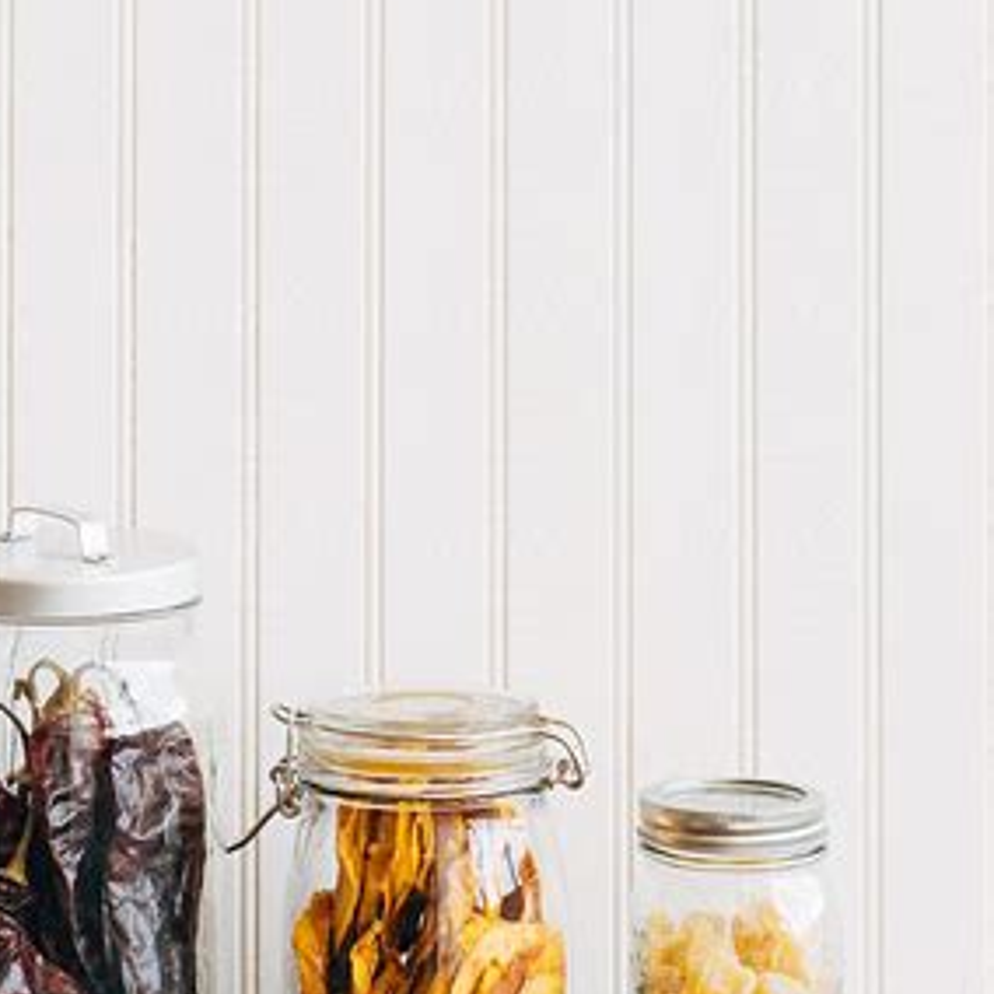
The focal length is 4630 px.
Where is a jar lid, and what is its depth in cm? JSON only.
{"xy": [432, 743], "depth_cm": 156.3}
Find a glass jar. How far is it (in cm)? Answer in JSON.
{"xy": [50, 859], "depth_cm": 155.1}
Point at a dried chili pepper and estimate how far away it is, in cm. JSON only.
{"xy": [155, 915], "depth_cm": 156.7}
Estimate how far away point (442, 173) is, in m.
1.68
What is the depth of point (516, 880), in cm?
156.6
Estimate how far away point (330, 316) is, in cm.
168.4
